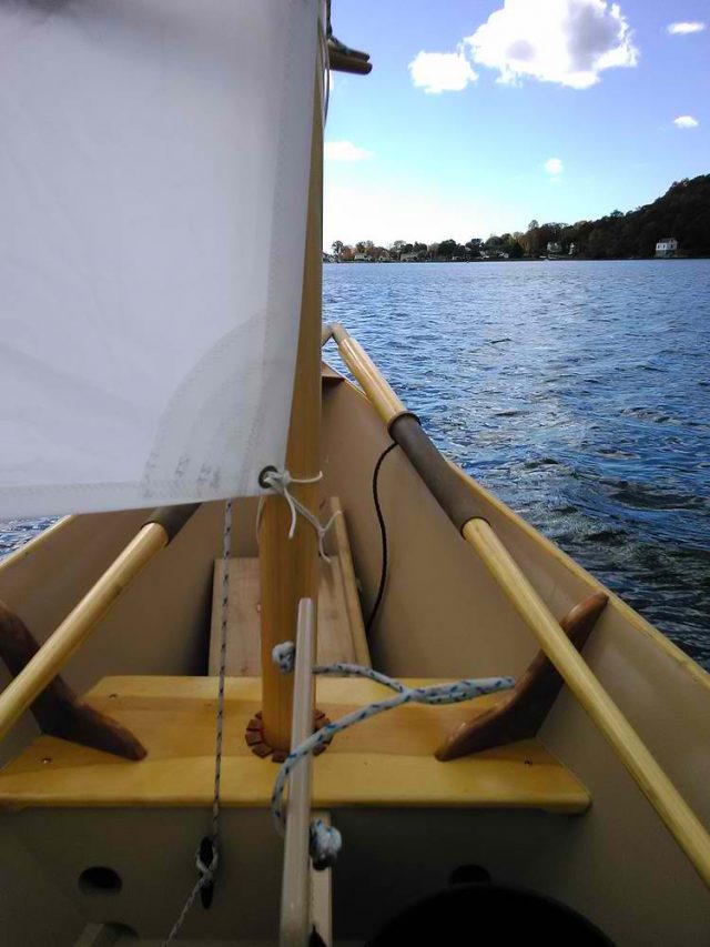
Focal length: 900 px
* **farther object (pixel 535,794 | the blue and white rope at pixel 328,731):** pixel 535,794
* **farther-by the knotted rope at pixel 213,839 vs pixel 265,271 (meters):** 0.2
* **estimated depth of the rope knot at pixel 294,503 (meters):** 1.2
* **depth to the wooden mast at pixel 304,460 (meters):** 1.2
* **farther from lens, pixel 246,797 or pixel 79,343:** pixel 246,797
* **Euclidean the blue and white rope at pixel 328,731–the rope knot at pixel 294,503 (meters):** 0.3
